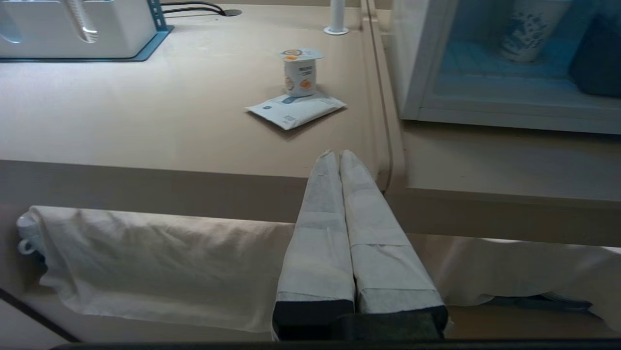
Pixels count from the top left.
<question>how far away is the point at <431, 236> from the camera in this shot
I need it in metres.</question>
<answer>0.68 m</answer>
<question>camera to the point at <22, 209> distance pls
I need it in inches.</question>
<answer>29 in</answer>
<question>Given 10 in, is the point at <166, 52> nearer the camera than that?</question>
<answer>Nope</answer>
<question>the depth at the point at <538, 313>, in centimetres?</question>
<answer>76 cm</answer>
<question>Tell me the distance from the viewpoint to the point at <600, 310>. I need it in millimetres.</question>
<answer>691 mm</answer>
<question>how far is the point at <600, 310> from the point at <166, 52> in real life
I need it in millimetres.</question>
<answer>1074 mm</answer>
